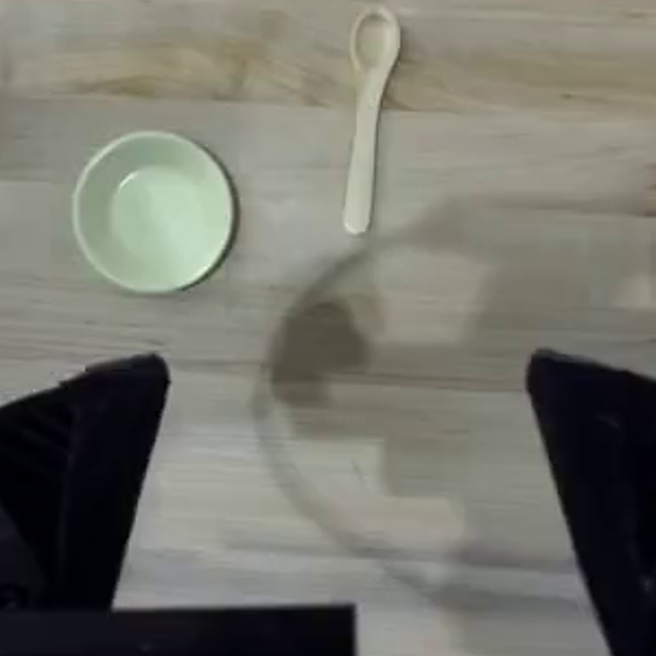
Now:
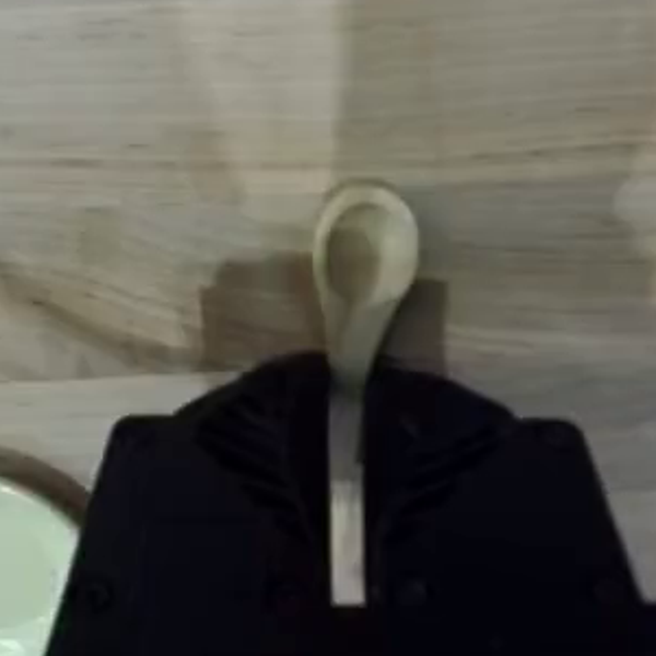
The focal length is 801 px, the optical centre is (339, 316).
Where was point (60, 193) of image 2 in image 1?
[259, 2]
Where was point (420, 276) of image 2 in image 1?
[426, 64]
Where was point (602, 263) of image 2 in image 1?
[517, 66]
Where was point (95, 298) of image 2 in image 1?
[262, 57]
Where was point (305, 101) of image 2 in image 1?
out of view
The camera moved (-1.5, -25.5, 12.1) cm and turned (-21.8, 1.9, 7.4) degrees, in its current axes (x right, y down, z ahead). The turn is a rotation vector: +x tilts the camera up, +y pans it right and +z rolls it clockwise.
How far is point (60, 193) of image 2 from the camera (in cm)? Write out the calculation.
In image 1: (259, 2)
Lens distortion: small
With the camera's turn undone = (259, 2) rotated by (21.8, -1.9, -7.4) degrees = (132, -418)
Shift in y = -418 - 193 = -611 px
Pixels from centre = -418 - 316 = -734 px
Depth = (focal length · move down - pixels from centre · move ahead) / shift = (801 · (-25.5) - (-734) · 12.1) / (-611) = (-20425.5 - (-8881.4)) / (-611) = -11544.1 / (-611) = 18.9 cm
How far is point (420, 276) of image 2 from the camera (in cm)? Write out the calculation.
In image 1: (426, 64)
Lens distortion: small
With the camera's turn undone = (426, 64) rotated by (21.8, -1.9, -7.4) degrees = (352, -347)
Shift in y = -347 - 276 = -623 px
Pixels from centre = -347 - 316 = -663 px
Depth = (focal length · move down - pixels from centre · move ahead) / shift = (801 · (-25.5) - (-663) · 12.1) / (-623) = (-20425.5 - (-8022.3)) / (-623) = -12403.2 / (-623) = 19.9 cm
